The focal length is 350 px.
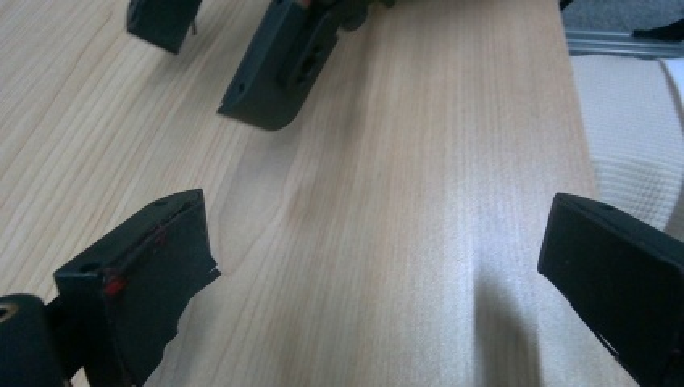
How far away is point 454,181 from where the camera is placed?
13.3 cm

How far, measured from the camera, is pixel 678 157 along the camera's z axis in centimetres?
15.1

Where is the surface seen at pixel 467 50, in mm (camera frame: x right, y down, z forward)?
(60, -69, 168)

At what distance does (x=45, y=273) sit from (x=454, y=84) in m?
0.181

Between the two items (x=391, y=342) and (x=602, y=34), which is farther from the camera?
(x=602, y=34)

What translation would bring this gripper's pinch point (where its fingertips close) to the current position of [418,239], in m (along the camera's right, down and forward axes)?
(0.017, 0.008, 0.009)

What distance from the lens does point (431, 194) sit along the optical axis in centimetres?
13.1

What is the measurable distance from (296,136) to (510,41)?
114 millimetres

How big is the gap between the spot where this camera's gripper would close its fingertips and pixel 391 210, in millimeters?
17

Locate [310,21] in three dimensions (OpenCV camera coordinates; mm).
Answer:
(-9, -51, 103)

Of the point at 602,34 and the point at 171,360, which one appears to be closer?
the point at 171,360

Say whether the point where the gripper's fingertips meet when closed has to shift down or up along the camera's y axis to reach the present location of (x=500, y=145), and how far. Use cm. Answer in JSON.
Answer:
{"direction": "up", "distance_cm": 2.7}

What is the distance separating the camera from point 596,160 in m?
0.151

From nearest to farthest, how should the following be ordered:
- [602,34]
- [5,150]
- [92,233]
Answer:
[92,233], [5,150], [602,34]

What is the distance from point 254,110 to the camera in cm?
10.7

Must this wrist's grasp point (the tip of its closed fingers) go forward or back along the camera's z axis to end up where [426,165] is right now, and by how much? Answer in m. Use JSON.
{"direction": "forward", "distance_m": 0.024}

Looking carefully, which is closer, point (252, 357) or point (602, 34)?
point (252, 357)

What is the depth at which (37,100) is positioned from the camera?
17.8 cm

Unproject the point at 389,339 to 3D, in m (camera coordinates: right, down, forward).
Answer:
(0.015, 0.045, 0.107)

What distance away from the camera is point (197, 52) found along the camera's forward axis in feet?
0.613

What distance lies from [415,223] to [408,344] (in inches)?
1.60

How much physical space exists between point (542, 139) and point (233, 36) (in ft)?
0.533

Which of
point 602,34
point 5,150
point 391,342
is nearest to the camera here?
point 391,342

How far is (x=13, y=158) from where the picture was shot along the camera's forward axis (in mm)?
159

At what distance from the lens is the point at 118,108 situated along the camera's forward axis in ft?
0.557

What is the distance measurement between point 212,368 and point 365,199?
0.075m

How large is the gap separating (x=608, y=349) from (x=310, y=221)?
3.58 inches
